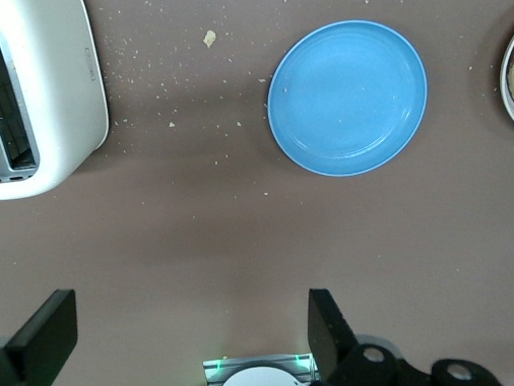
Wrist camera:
> Across the image, toward the toaster, which way does the plate at pixel (347, 99) need to go? Left or right?
left
> Direction in the image for moving the plate at pixel (347, 99) to the toaster? Answer up or down.
up
> Tell me whether the plate at pixel (347, 99) has to head closer to the camera or farther from the camera to reach the toaster.
closer
